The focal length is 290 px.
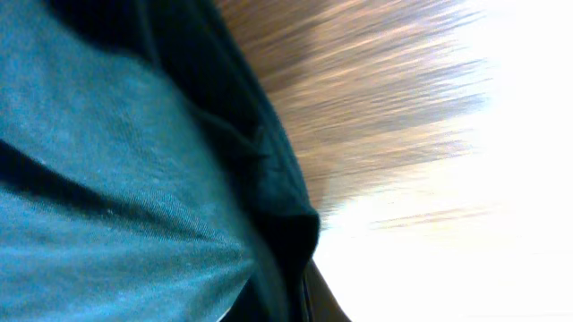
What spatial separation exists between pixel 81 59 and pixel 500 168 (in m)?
0.115

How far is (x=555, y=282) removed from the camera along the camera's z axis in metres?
0.102

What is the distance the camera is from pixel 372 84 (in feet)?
0.231

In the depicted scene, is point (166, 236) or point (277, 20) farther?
point (166, 236)

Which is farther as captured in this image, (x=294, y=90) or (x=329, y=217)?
(x=329, y=217)

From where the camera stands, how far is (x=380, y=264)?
115 mm

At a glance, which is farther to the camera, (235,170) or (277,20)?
(235,170)

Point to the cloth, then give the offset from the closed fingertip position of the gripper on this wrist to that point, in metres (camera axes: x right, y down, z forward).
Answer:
[224, 134], offset (-0.017, -0.042, -0.011)

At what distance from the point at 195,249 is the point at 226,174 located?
0.036 meters

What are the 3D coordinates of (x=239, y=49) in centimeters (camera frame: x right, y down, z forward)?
(-1.1, -2.7, 7.1)

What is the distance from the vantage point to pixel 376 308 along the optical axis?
0.138m

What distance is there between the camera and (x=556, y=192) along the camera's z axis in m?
0.079

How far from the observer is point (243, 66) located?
0.073m

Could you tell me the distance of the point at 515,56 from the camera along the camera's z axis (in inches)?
2.38

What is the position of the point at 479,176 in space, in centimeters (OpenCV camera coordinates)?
(5.5, 0.5, 8.1)

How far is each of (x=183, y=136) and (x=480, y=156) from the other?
0.269 feet

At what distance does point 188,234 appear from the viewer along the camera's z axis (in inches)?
4.10
